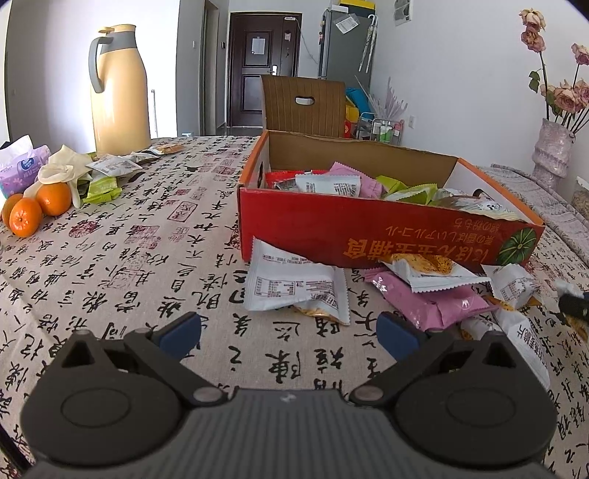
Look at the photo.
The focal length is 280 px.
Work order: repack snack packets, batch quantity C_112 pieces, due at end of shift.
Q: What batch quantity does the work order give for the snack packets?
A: C_112 pieces
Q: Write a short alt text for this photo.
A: Robot gripper facing wrapped packets on a table
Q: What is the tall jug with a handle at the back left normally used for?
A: Holding and pouring drinks
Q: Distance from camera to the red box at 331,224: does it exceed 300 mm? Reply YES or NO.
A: NO
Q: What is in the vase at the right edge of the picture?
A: Pink flowers
